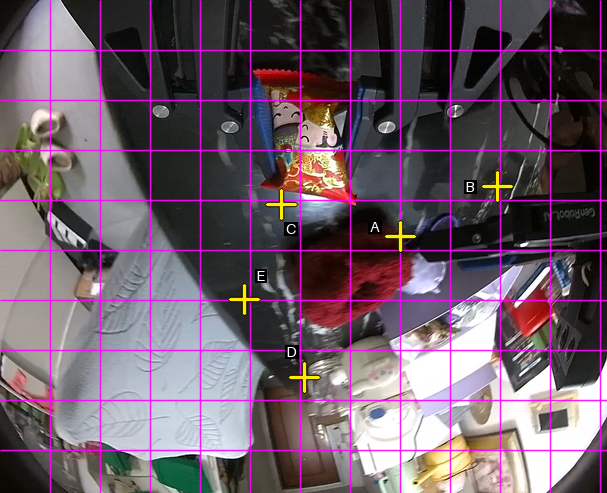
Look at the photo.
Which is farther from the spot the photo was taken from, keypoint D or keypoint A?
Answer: That's keypoint D.
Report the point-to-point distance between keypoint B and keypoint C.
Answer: The distance is about 230 mm.
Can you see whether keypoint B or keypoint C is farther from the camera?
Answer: Keypoint B is the more distant one.
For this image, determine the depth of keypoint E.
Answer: About 223 mm from the camera.
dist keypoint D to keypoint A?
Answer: The distance is about 469 mm.
